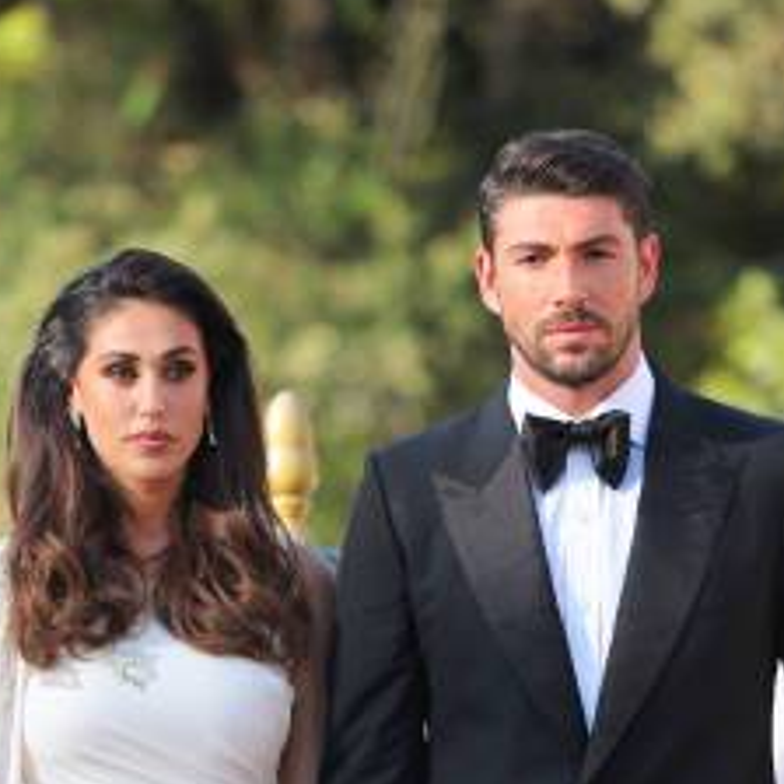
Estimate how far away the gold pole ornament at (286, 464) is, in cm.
926.6
